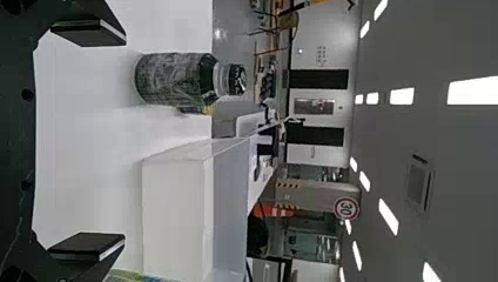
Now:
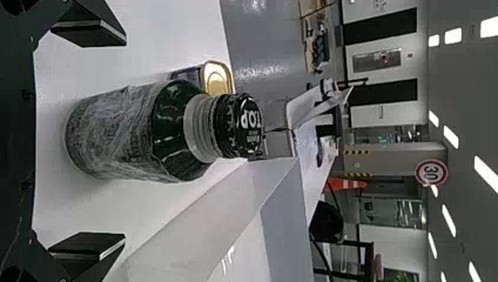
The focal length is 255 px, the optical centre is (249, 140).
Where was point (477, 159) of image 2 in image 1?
[381, 202]
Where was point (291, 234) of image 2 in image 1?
[236, 196]
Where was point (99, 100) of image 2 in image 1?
[159, 55]
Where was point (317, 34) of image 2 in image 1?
[267, 72]
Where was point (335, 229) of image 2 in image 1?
[261, 242]
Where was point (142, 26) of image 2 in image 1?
[173, 24]
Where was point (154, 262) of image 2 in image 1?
[166, 159]
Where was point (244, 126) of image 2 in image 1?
[241, 79]
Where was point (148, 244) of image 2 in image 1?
[156, 155]
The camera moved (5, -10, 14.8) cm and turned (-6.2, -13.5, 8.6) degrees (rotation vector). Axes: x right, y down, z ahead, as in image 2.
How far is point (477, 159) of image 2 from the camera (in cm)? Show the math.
Match in image 1: (381, 202)
Lens distortion: small
Without the rotation = (381, 202) rotated by (6.2, 13.5, -8.6) degrees = (474, 153)
Disparity in y = 153 - 159 = -6 px, too small to triangulate
Depth ≈ 461.1 cm
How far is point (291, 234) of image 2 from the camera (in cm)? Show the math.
Match in image 1: (236, 196)
Lens distortion: small
Without the rotation = (236, 196) rotated by (6.2, 13.5, -8.6) degrees = (303, 165)
Disparity in y = 165 - 234 = -69 px
Pixels from centre = 165 - 140 = 25 px
Depth = (focal length · move down - pixels from centre · move ahead) / disparity = (255 · (-10) - 25 · 14.8) / (-69) = (-2550 - 370) / (-69) = -2920 / (-69) = 42.3 cm
